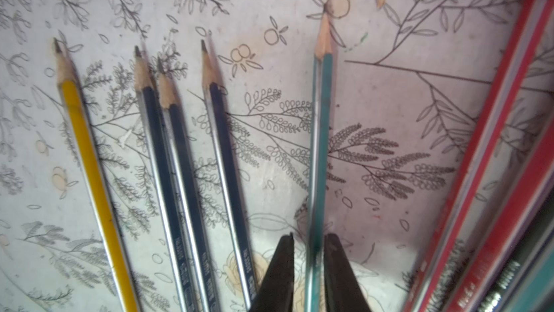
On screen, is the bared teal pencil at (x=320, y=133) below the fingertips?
No.
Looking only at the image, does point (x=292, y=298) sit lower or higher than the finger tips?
Lower.
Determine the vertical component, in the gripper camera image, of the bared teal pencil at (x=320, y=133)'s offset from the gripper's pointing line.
4.4 centimeters up.
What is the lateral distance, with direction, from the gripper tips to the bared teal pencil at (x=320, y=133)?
0.4 centimeters to the right.
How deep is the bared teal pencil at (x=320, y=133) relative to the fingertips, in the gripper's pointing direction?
About 1.6 centimeters.
